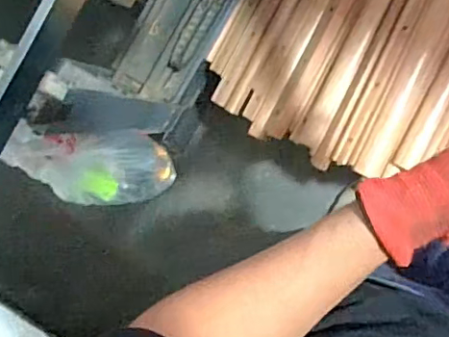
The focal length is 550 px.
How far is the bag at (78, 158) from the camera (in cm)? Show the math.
Endpoints: (0, 158), (177, 174)
Actual span ≈ 23.3 cm
Span in the image = √((177 - 0)² + (174 - 158)²) = 178 px
Distance from the camera = focal length × actual span / span in the image = 550 × 23.3 / 178 = 72.0 cm
